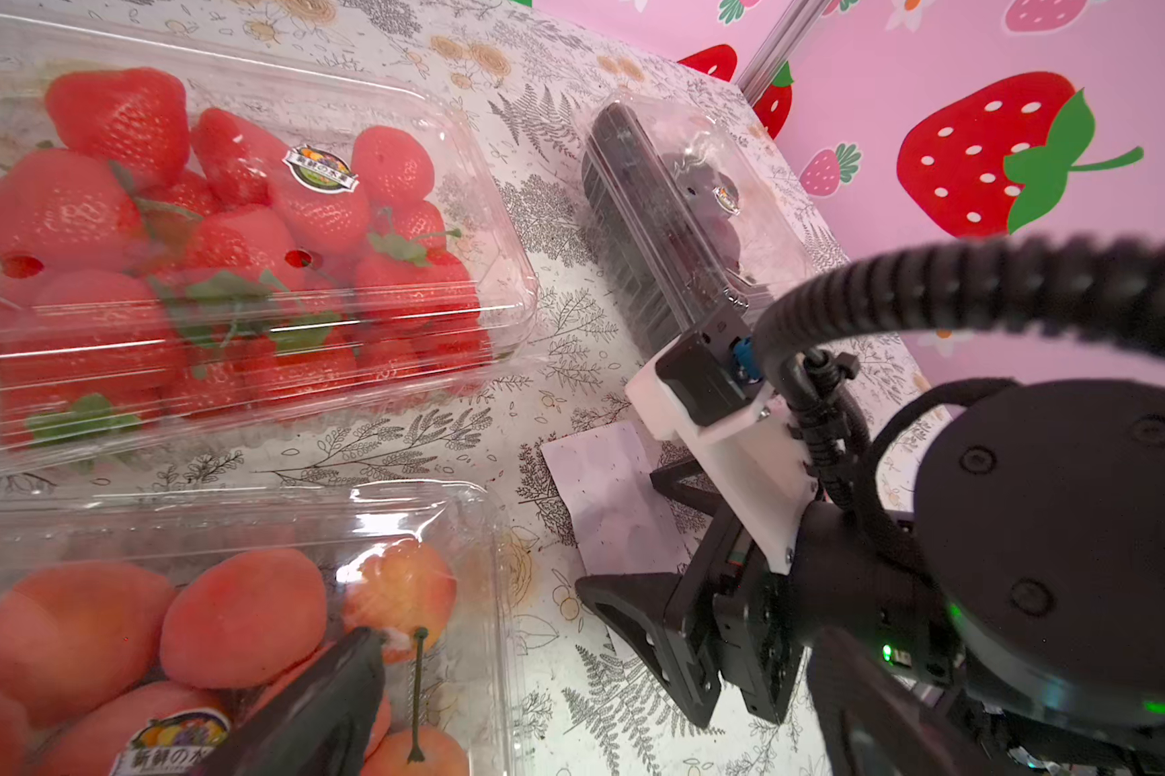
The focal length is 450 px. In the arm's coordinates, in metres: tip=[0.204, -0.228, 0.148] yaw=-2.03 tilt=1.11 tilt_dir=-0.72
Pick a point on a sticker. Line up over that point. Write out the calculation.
Sticker: pixel (318, 169)
Going straight down, the gripper lands at: (455, 674)
Error right in the picture ≈ -0.103 m
Error up in the picture ≈ 0.167 m
Picture right, in the arm's axes = (cos(yaw), sin(yaw)) = (cos(-2.03), sin(-2.03)) = (-0.443, -0.896)
Picture up, in the arm's axes = (-sin(yaw), cos(yaw)) = (0.896, -0.443)
Move = error right × picture right + error up × picture up = -0.103 × (-0.443, -0.896) + 0.167 × (0.896, -0.443) = (0.195, 0.018) m
Goal = tip + move = (0.204, -0.228) + (0.195, 0.018) = (0.399, -0.210) m
Distance to move = √(0.195² + 0.018²) = 0.196 m
Lined up already (within 0.02 m)? 0.196 ≥ 0.02, so no
